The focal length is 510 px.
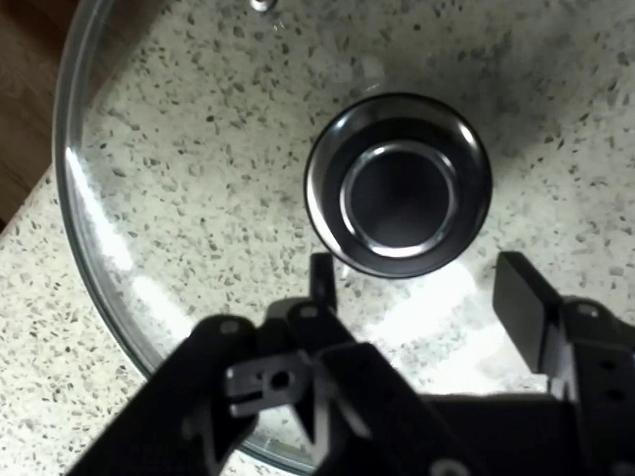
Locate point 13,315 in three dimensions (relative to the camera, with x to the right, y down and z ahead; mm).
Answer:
(-137, 35, 235)

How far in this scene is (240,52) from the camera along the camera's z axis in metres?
0.20

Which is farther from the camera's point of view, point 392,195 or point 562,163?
point 562,163

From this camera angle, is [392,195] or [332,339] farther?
[392,195]

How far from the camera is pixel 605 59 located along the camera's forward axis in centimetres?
18.2

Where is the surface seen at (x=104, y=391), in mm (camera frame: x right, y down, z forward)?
(-98, 71, 238)

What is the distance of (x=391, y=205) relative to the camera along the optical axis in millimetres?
150

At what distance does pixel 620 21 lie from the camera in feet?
0.59

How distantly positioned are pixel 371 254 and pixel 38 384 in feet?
0.59

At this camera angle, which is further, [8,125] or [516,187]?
[8,125]

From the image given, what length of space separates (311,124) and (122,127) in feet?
0.25

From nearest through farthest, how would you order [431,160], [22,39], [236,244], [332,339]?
[332,339], [431,160], [236,244], [22,39]

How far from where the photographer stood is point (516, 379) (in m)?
0.21

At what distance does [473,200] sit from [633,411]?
77mm

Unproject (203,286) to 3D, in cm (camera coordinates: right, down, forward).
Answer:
(-4.9, 2.1, 22.0)

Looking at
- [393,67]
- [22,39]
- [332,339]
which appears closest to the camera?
[332,339]

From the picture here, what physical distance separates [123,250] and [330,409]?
0.15m

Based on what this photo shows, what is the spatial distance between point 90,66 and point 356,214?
129mm

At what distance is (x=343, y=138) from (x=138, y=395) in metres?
0.09

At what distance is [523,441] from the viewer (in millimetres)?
86

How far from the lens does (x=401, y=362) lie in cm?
21.8

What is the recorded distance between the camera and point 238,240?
8.42 inches

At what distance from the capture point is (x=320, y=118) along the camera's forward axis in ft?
0.65
